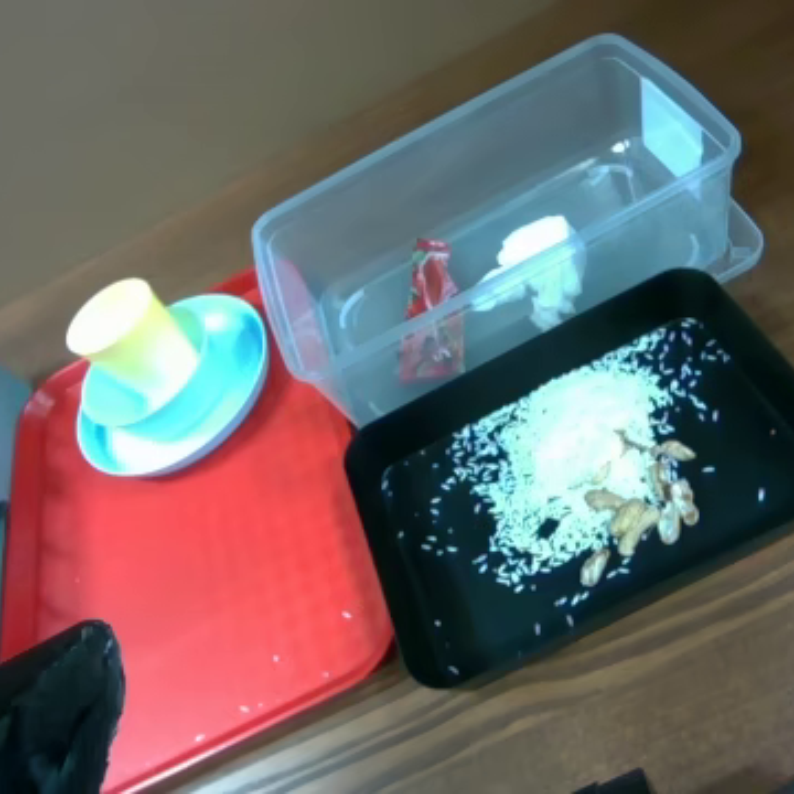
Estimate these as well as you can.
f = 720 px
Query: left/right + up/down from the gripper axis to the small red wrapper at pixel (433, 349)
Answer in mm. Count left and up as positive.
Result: (22, -94)
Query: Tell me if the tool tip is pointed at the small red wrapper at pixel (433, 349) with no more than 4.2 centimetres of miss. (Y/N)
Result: N
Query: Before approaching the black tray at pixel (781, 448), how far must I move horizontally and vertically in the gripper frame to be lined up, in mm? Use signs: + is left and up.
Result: (-184, -131)
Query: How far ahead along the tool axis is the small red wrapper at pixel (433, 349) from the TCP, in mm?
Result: 359
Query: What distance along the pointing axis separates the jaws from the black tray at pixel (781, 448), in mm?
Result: 296
